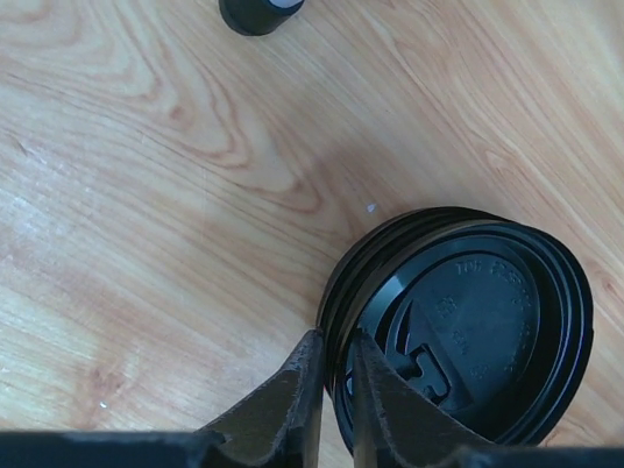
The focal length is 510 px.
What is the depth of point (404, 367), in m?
0.159
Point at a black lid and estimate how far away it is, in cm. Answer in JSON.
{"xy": [461, 285], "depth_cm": 15.8}
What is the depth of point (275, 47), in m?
0.165
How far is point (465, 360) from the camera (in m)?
0.169
